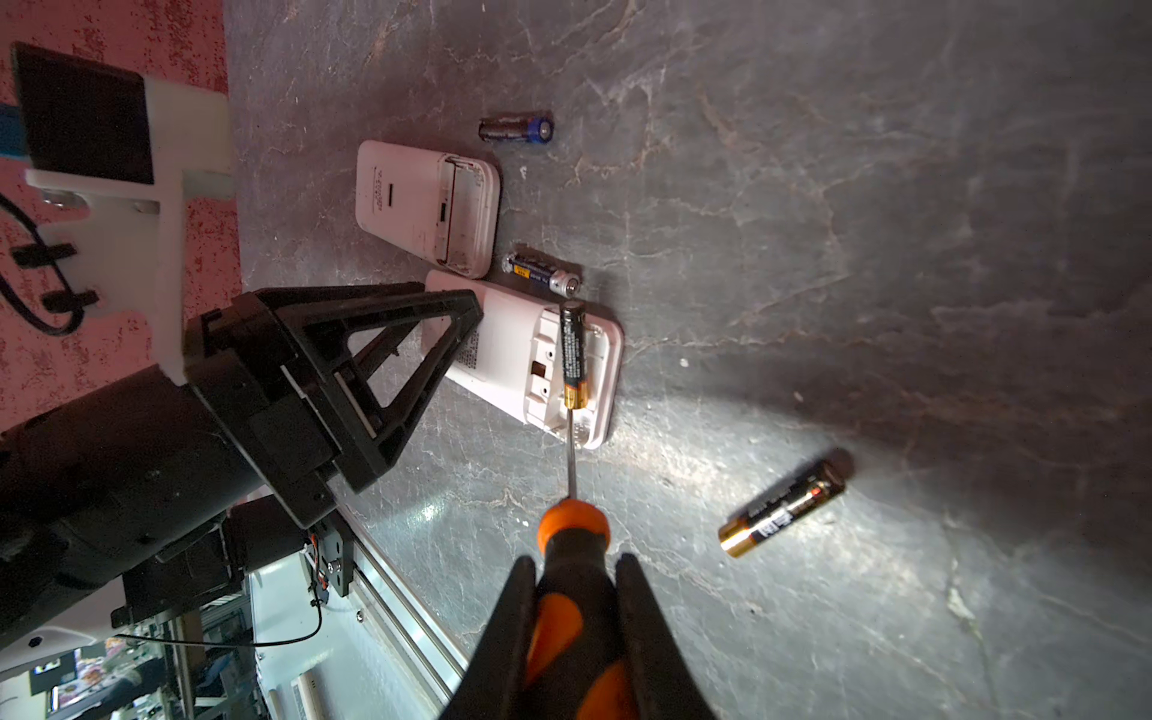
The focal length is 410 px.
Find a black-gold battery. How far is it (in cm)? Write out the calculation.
Location: (765, 516)
Endpoints: (722, 545), (837, 470)
Apparent span = √((837 - 722)² + (545 - 470)²) = 137 px
Physical span ≈ 4.3 cm
Distance = focal length × physical span / apparent span = 410 × 4.3 / 137 = 12.9 cm
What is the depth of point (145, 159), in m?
0.121
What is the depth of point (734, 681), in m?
0.150
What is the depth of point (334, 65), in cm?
30.6
